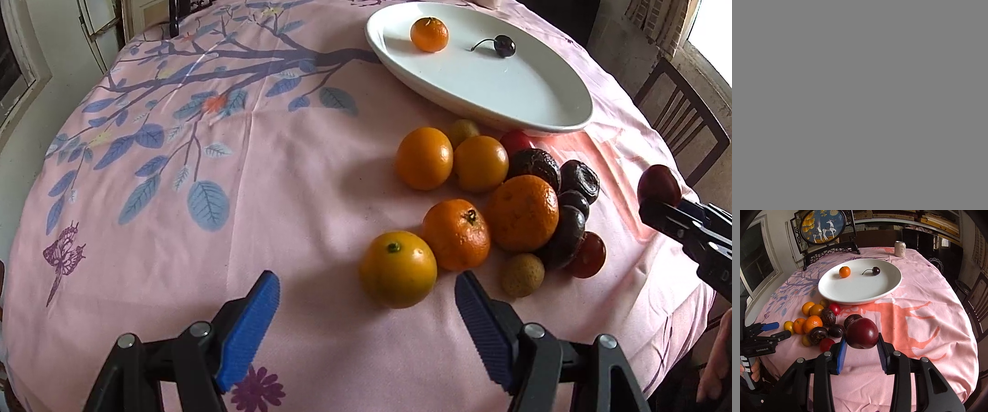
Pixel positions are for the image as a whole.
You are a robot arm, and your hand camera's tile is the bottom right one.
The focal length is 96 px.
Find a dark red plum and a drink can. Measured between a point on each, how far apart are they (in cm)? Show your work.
Dark red plum: pixel (862, 333), depth: about 9.8 cm
Drink can: pixel (900, 248), depth: about 39.8 cm
Difference across the image: about 40.8 cm
Depth difference = 39.8 - 9.8 = 30.0 cm
Total distance = sqrt(difference across the image^2 + depth difference^2) = sqrt(40.8^2 + 30.0^2) = 50.6 cm
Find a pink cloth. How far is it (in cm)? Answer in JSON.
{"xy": [926, 319], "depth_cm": 17.4}
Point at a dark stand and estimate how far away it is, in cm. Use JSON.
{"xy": [830, 249], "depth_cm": 51.5}
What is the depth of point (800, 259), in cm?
114.9
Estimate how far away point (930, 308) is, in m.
0.189
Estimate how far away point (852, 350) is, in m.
0.159
